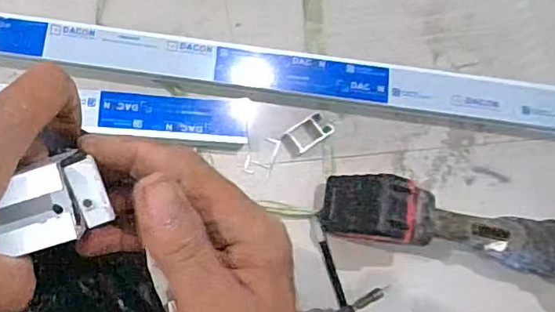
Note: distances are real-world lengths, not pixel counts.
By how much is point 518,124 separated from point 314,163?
0.278m

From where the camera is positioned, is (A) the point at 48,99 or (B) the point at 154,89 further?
(B) the point at 154,89

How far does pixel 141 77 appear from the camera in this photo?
2.416ft

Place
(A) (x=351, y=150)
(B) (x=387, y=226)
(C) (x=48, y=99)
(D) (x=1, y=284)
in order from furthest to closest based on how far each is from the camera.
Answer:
(A) (x=351, y=150) > (B) (x=387, y=226) > (C) (x=48, y=99) > (D) (x=1, y=284)

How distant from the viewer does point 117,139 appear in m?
0.248

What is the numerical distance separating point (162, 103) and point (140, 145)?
479 mm

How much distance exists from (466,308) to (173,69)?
1.661 feet

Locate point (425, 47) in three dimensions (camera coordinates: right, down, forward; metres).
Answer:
(0.204, -0.161, 0.866)

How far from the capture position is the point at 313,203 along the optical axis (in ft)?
2.549

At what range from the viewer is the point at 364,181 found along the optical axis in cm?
72.4

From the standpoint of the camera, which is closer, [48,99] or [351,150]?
[48,99]

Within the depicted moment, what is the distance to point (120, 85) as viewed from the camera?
728 millimetres

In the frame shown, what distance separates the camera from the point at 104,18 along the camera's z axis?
0.746m

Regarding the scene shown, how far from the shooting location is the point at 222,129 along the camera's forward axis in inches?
29.66

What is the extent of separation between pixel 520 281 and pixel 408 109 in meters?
0.265

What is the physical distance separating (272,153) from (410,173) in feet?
0.618

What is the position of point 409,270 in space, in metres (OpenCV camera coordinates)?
(0.163, 0.149, 0.810)

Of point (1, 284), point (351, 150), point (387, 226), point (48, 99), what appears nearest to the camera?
point (1, 284)

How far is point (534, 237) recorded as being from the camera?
0.781 meters

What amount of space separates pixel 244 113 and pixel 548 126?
0.404 metres

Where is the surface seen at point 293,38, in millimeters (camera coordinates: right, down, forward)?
(19, -174, 825)

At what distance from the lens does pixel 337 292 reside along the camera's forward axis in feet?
2.535
